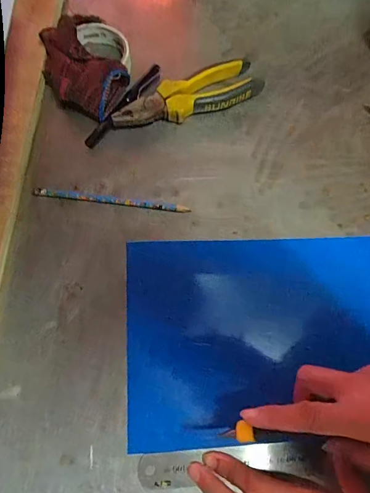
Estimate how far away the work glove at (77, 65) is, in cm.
41.8
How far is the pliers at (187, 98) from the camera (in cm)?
42.2
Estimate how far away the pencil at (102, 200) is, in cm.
38.2
